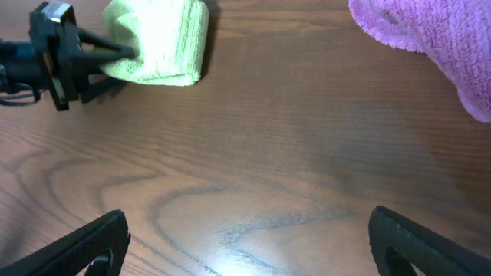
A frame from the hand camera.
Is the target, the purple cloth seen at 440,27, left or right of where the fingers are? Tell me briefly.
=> Right for the purple cloth seen at 440,27.
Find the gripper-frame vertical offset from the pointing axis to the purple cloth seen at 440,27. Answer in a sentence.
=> Nudge it 69 mm up.
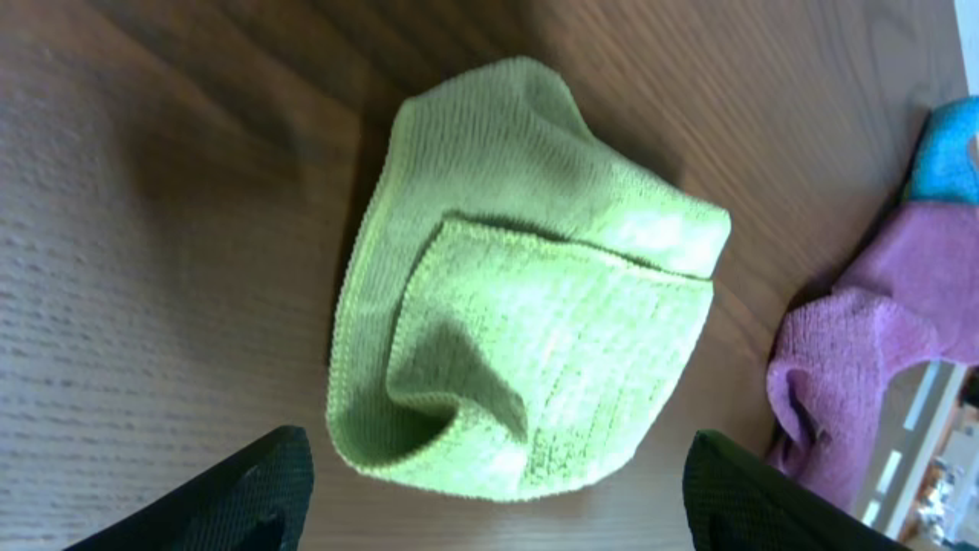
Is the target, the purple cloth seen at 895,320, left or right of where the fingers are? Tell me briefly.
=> Right for the purple cloth seen at 895,320.
